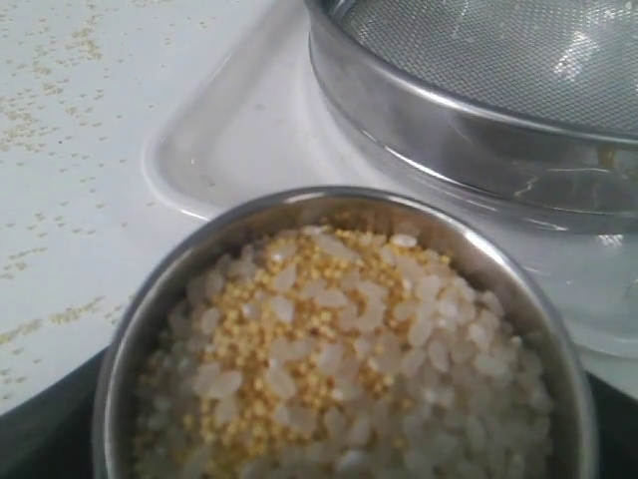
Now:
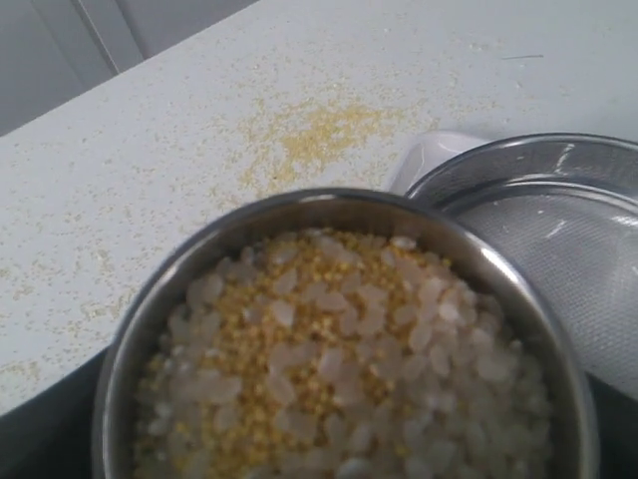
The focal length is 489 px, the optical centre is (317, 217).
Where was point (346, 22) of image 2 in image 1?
out of view
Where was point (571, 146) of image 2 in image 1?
out of view
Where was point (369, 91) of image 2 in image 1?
out of view
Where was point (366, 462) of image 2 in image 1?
on the gripper
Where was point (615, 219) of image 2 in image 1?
out of view
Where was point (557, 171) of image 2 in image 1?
out of view
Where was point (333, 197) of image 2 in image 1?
moved
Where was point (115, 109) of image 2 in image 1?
out of view
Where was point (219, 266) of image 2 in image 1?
moved
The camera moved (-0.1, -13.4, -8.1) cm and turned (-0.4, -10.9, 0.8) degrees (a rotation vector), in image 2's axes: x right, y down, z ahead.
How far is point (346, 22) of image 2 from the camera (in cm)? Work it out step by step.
In image 1: out of view, so can't triangulate
Estimated depth ≈ 51.0 cm
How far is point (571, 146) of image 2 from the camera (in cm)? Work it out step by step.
In image 1: out of view, so can't triangulate
Estimated depth ≈ 31.1 cm
